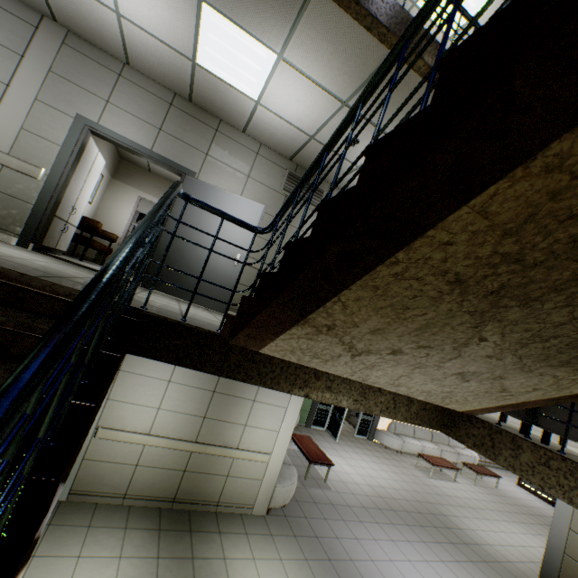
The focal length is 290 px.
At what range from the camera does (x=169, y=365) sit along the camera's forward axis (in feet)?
16.6

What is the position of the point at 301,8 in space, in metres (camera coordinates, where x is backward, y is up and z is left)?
(-2.94, 2.85, -0.12)

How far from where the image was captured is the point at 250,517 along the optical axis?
219 inches

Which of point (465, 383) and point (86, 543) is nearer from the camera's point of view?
point (465, 383)

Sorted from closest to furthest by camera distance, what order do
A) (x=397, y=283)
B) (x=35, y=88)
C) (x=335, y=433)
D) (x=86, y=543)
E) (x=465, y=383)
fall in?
(x=397, y=283)
(x=465, y=383)
(x=86, y=543)
(x=35, y=88)
(x=335, y=433)

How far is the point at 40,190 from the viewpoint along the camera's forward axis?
14.1 ft

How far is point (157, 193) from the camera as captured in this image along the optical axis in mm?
9414

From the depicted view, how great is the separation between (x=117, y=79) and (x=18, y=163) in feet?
6.53

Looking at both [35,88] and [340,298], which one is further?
[35,88]

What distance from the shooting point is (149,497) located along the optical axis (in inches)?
197

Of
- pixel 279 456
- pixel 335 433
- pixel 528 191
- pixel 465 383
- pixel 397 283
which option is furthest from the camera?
pixel 335 433

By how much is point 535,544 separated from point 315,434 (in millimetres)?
7062

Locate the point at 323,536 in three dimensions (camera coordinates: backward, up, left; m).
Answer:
(-5.74, -4.92, -0.69)

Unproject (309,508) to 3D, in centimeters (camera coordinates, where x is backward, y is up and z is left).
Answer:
(-646, -492, -45)

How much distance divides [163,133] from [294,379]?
4726mm

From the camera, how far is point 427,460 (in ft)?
36.8

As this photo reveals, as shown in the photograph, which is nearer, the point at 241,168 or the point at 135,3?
the point at 135,3

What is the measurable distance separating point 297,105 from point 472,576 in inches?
384

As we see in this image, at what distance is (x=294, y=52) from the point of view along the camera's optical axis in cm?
343

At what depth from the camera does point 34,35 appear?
4.22m

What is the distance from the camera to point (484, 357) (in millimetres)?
1836

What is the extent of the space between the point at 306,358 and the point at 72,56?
5.78 m

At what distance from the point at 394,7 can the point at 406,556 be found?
9004 millimetres
